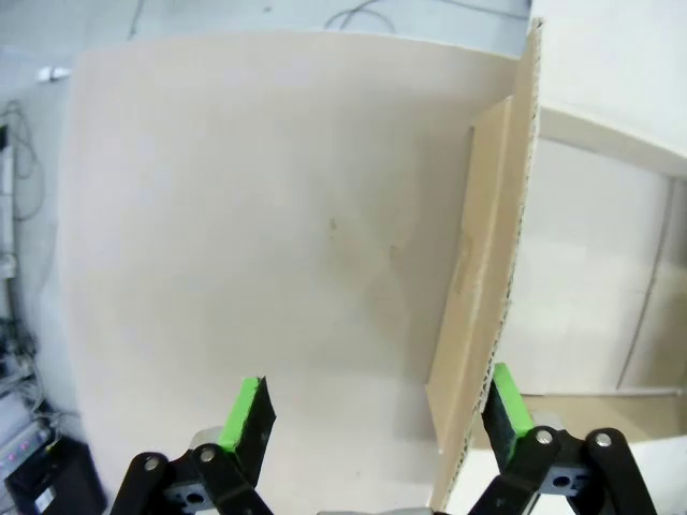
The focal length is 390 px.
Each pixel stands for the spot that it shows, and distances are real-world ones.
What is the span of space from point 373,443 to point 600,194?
339mm

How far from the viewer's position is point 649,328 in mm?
336

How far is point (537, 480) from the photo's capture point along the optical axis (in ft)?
0.25

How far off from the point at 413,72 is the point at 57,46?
1540 mm

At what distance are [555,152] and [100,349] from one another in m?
0.51

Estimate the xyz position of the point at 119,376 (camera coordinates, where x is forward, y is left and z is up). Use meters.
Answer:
(0.378, 0.264, -0.112)

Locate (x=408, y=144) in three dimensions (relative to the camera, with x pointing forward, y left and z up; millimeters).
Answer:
(312, -48, 112)

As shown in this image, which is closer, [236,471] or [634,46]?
[236,471]

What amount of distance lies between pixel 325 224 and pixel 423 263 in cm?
9.2

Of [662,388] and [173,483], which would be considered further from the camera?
[662,388]

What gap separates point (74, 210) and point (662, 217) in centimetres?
61.7

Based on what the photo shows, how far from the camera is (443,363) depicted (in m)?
0.32

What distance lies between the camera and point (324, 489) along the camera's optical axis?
40.5cm

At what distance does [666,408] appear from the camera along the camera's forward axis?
1.055 ft

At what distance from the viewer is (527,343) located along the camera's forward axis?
0.34m

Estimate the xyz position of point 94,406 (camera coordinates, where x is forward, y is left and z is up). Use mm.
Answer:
(392, 319, -160)

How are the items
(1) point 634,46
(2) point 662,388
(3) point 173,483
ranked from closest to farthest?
(3) point 173,483
(1) point 634,46
(2) point 662,388

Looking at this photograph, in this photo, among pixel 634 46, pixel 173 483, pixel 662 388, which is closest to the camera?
pixel 173 483

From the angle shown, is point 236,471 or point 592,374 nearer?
point 236,471

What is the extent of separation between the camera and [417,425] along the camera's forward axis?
37.7cm

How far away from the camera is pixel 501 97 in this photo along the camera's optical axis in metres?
0.30

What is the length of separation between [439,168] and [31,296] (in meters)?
1.50

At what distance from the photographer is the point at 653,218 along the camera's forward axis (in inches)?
12.15
